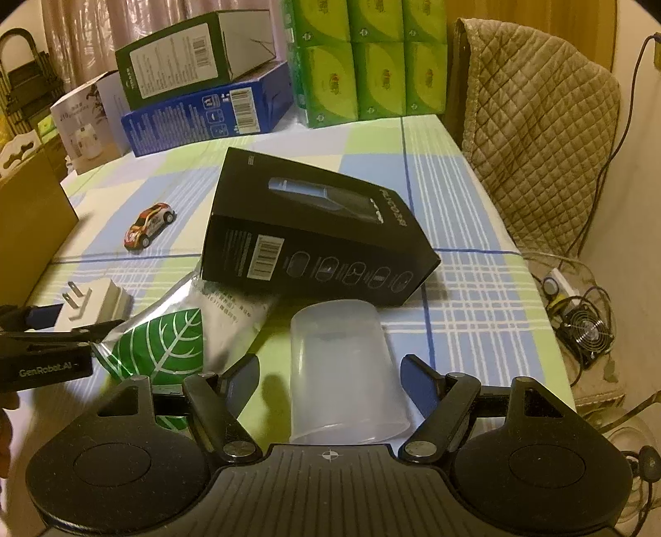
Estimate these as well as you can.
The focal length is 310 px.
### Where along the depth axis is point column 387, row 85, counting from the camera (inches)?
I'd estimate 16 in.

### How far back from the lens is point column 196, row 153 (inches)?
Its depth is about 16 in.

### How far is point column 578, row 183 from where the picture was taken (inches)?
Close to 20 in.

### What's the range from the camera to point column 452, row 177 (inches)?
It's about 12 in away.

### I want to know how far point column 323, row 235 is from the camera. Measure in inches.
Looks like 6 in.

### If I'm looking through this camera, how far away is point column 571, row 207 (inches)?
22 in or so.

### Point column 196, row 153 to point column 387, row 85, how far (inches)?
Approximately 12 in.

